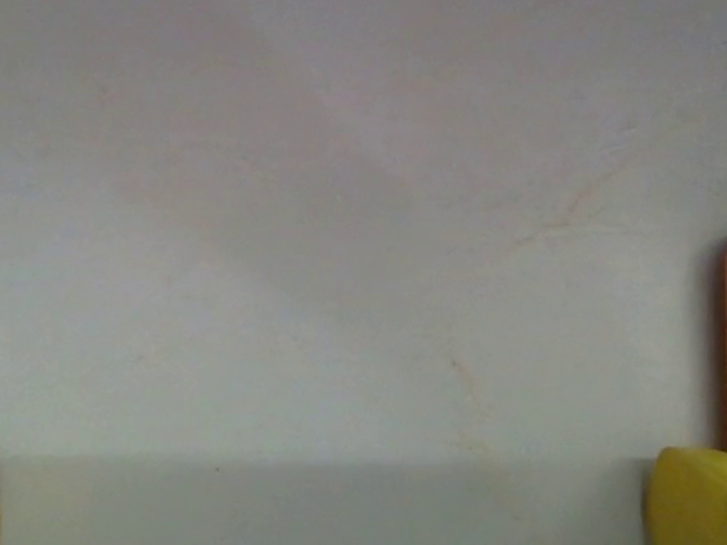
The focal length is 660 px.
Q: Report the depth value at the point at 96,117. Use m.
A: About 0.091 m
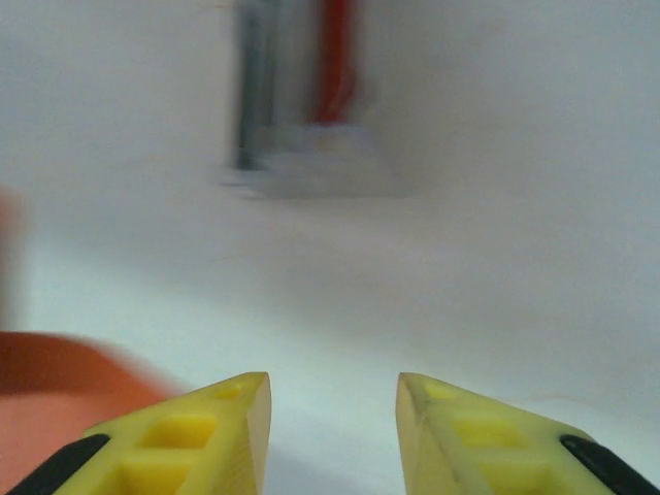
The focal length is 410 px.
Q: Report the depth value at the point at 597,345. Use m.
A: About 0.174 m
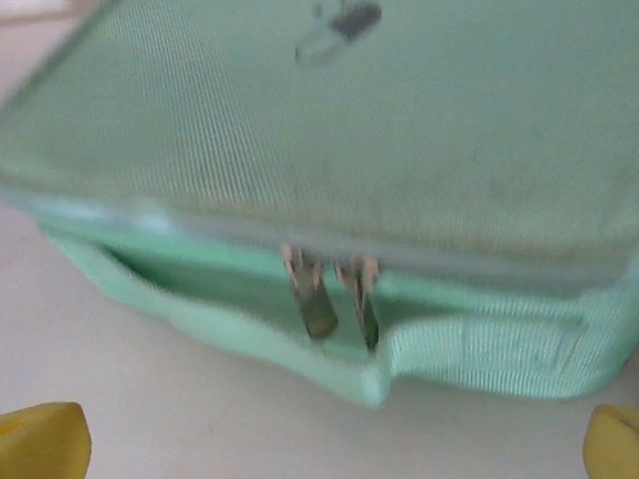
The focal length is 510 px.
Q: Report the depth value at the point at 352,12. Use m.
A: About 0.202 m
